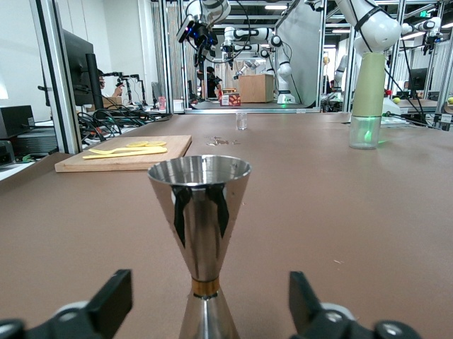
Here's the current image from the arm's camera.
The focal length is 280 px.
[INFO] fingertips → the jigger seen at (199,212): 56 mm
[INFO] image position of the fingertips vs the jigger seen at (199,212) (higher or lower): lower
